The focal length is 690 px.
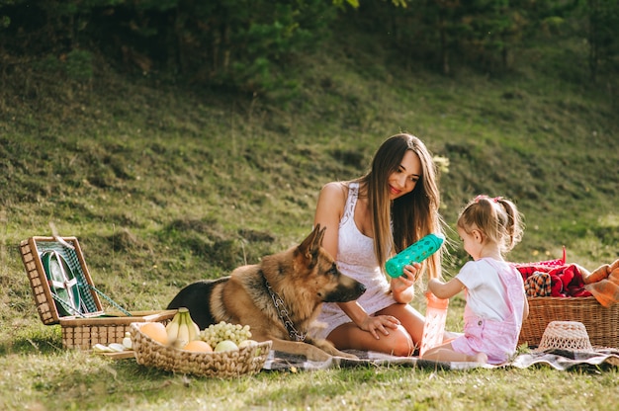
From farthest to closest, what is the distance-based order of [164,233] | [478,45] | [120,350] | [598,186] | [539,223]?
[478,45], [598,186], [539,223], [164,233], [120,350]

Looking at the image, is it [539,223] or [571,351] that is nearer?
[571,351]

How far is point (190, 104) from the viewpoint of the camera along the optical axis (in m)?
14.4

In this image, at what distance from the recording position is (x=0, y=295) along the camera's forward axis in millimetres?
6754

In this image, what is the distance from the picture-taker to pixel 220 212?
11023 millimetres

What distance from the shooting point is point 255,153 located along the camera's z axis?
44.0 feet

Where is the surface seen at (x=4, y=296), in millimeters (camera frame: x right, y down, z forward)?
(-2991, 897, 6742)

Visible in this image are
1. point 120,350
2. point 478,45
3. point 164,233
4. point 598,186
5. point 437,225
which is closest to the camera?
point 120,350

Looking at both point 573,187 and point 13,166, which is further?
point 573,187

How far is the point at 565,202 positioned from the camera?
15062mm

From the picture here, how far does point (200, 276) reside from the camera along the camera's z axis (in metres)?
8.80

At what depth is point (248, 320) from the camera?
5.14 meters

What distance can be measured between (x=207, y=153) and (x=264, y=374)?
8608mm

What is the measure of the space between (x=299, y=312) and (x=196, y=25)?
11.4 meters

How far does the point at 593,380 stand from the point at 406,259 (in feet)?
4.97

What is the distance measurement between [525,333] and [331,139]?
9628 millimetres

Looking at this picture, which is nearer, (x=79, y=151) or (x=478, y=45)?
(x=79, y=151)

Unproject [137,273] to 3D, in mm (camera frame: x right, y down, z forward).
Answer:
(-2080, 821, 8336)

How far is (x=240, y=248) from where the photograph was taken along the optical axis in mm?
9609

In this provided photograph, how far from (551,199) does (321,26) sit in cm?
648

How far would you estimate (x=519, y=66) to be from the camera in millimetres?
22125

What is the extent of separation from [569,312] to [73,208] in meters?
6.74

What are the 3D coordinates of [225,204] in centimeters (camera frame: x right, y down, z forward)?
(-139, -2, 1147)
